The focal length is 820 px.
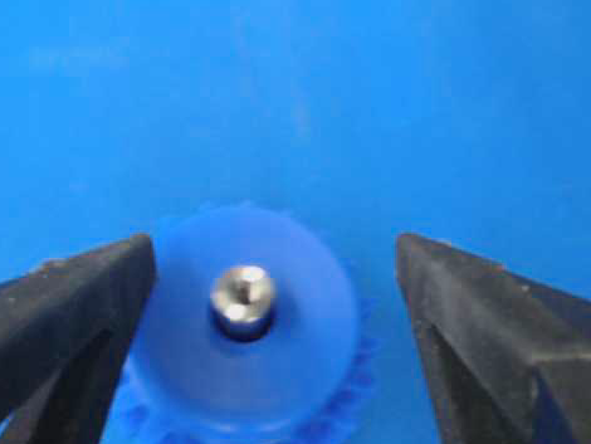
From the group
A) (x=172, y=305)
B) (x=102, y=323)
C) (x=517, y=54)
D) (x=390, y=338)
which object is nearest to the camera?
(x=102, y=323)

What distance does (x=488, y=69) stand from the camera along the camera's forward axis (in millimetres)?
248

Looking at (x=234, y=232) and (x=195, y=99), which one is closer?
(x=234, y=232)

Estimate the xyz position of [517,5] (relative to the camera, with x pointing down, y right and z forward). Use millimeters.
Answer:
(-68, 70, 260)

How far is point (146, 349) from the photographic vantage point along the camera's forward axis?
0.16 m

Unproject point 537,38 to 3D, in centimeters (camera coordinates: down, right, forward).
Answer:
(-5.7, 7.5, 25.6)

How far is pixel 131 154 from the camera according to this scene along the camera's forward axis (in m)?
0.22

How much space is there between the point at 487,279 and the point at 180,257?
0.07m

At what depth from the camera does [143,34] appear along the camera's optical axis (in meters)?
0.24

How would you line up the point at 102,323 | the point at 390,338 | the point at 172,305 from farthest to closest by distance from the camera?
the point at 390,338 → the point at 172,305 → the point at 102,323

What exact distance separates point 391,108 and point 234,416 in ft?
0.38

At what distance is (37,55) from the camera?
0.23m

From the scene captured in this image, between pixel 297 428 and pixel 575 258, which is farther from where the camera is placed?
pixel 575 258

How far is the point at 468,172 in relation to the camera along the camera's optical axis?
0.23 meters

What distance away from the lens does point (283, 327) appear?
6.38 inches

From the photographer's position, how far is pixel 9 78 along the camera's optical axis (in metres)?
0.23

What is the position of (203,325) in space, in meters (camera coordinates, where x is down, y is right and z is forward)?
(0.020, -0.018, 0.160)

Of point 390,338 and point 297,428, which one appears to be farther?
point 390,338

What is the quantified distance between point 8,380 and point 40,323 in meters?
0.01

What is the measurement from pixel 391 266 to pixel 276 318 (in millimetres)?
63

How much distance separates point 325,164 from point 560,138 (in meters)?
0.07

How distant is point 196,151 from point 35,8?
69 mm

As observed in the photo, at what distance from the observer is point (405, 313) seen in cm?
21.3
